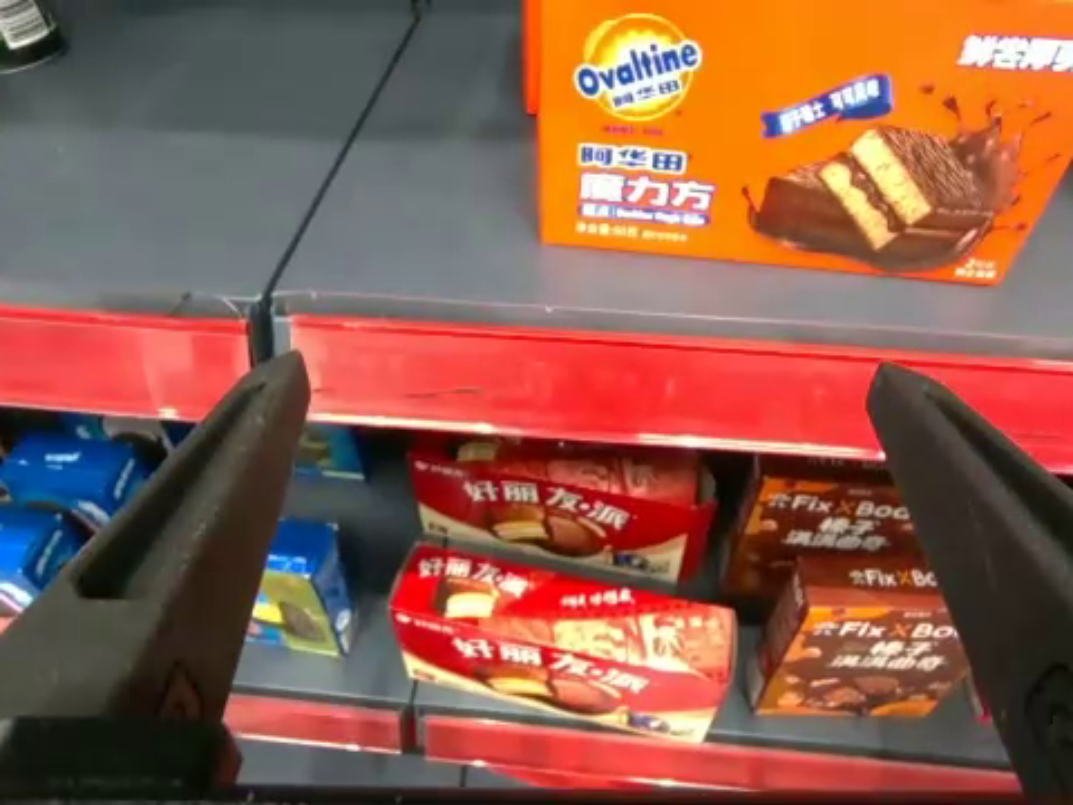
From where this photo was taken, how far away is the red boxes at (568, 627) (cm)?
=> ~48.7 cm
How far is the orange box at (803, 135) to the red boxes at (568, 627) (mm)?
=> ~353 mm
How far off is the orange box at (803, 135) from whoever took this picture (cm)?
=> ~23.4 cm
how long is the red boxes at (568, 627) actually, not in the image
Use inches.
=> ~8.9 in
